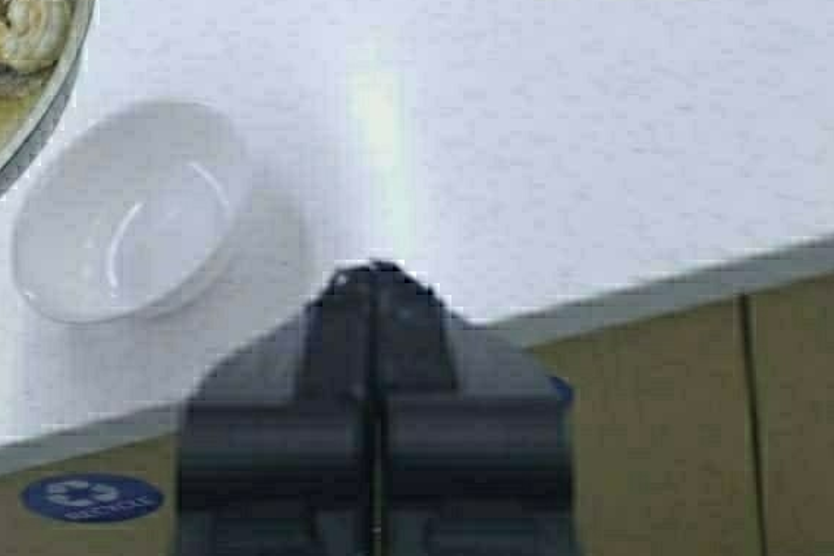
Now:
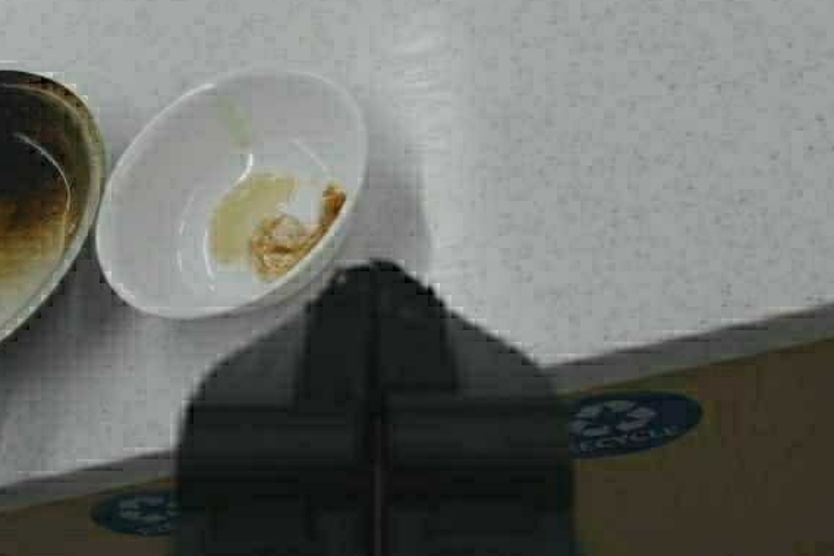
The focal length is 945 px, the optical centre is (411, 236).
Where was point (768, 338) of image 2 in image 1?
[604, 312]
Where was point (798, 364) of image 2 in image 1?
[644, 341]
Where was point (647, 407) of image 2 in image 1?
hidden
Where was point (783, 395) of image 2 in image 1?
[639, 371]
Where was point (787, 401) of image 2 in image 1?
[644, 377]
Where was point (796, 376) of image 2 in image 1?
[645, 352]
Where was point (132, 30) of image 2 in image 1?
hidden
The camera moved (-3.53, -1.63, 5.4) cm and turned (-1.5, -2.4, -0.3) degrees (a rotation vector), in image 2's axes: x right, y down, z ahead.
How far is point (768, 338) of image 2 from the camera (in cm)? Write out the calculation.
In image 1: (604, 312)
Lens distortion: small
Corrected for the turn = (604, 312) rotated by (1.5, 2.4, 0.3) degrees = (645, 289)
Disparity in x = 645 - 768 = -123 px
Pixels from centre = 645 - 411 = 234 px
Depth = (focal length · move right - pixels from centre · move ahead) / disparity = (945 · (-3.53) - 234 · 5.4) / (-123) = (-3335.85 - 1263.6) / (-123) = -4599.45 / (-123) = 37.4 cm
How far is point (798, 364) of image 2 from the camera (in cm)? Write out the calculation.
In image 1: (644, 341)
Lens distortion: small
Corrected for the turn = (644, 341) rotated by (1.5, 2.4, 0.3) degrees = (685, 318)
Disparity in x = 685 - 798 = -113 px
Pixels from centre = 685 - 411 = 274 px
Depth = (focal length · move right - pixels from centre · move ahead) / disparity = (945 · (-3.53) - 274 · 5.4) / (-113) = (-3335.85 - 1479.6) / (-113) = -4815.45 / (-113) = 42.6 cm
